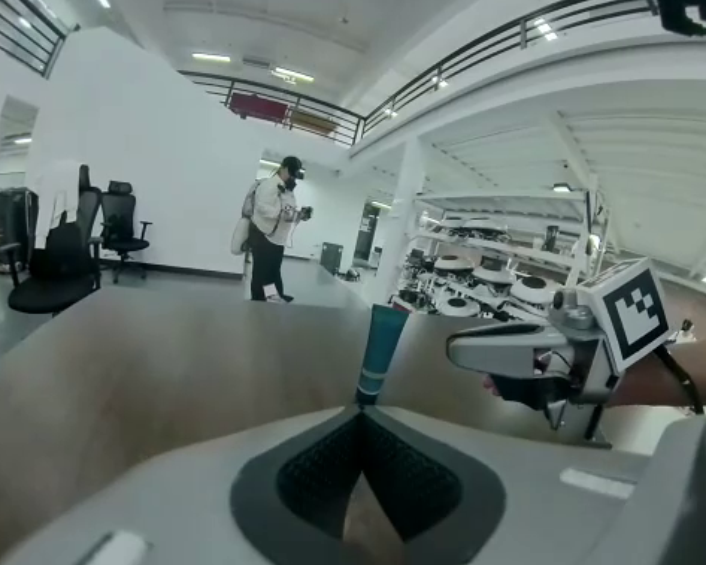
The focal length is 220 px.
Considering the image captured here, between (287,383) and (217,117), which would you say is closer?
(287,383)

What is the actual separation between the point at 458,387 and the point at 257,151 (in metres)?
3.53

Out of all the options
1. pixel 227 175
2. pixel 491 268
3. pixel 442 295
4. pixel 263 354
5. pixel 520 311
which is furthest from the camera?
pixel 227 175

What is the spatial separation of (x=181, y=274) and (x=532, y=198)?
395.8cm

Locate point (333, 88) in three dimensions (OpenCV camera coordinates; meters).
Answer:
(-0.658, -6.176, 6.028)

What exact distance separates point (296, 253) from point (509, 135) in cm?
502.6

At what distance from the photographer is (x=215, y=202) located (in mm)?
2737

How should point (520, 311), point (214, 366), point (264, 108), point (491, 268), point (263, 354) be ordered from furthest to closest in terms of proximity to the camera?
point (264, 108) → point (491, 268) → point (520, 311) → point (263, 354) → point (214, 366)

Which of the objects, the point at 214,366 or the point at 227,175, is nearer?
the point at 214,366

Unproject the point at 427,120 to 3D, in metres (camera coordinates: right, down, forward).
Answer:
(0.858, -1.930, 2.297)

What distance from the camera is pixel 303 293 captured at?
3212 millimetres

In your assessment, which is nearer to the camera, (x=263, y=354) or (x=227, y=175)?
(x=263, y=354)

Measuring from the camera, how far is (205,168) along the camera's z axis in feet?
8.36

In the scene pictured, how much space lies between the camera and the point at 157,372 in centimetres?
17.4

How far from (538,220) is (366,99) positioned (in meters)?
6.07

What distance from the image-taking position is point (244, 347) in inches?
10.48

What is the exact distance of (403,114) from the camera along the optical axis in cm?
261.7

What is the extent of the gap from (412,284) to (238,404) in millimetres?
2765

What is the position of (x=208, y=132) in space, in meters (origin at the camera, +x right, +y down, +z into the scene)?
(-1.907, -2.002, 2.423)

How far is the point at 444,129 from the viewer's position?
7.090ft

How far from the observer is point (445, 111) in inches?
79.77

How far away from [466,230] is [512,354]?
2.03 m

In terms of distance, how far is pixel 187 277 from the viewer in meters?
2.68
